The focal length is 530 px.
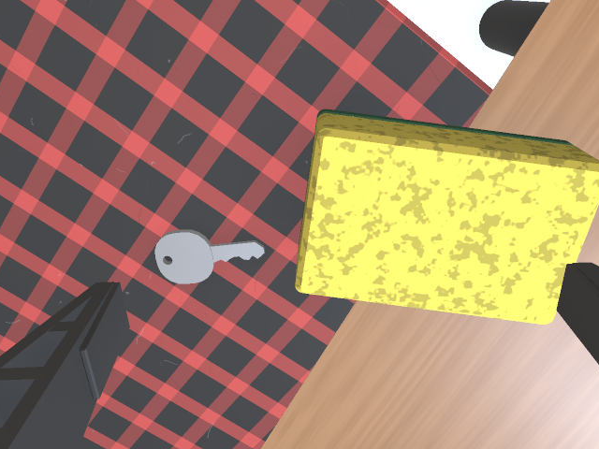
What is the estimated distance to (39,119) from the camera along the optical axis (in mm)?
192

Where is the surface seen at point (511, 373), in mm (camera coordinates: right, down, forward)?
(93, 65, 232)

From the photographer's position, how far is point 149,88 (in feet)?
0.612

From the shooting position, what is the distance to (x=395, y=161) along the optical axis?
0.162 metres

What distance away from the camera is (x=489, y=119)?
187 mm

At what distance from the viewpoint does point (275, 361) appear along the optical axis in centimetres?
23.4

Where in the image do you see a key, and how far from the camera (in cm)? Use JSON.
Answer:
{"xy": [197, 254], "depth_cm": 21.0}

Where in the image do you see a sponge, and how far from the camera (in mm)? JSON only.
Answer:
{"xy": [444, 216], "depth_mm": 169}

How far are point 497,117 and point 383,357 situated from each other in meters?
0.111

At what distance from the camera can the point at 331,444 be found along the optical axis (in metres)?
0.253

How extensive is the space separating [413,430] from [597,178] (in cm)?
14.5

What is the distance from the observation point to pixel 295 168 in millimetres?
197

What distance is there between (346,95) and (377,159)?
35mm

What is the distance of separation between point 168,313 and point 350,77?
0.406 feet

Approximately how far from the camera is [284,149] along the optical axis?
0.637 feet

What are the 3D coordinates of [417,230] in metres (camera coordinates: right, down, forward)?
(0.038, 0.002, 0.171)
